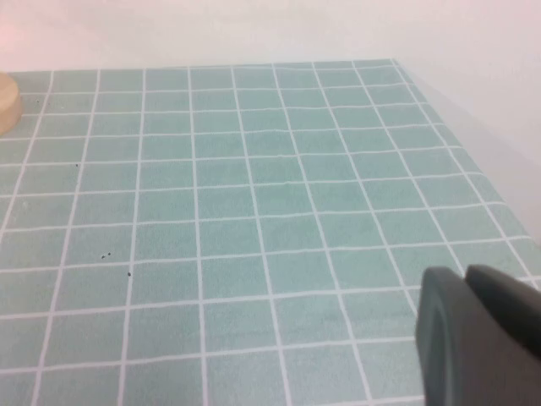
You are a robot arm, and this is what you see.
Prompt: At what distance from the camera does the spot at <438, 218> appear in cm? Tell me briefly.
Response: It's roughly 35.9 cm from the lens.

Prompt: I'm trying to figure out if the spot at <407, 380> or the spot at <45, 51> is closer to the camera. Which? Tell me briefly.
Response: The spot at <407, 380> is the nearer one.

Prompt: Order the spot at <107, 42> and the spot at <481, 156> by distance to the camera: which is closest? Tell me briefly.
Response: I'd say the spot at <107, 42>.

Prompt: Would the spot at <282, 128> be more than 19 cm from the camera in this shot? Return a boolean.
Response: true

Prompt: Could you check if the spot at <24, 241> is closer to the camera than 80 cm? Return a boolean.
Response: true

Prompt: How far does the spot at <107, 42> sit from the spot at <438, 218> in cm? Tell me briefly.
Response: Roughly 32.6 cm.

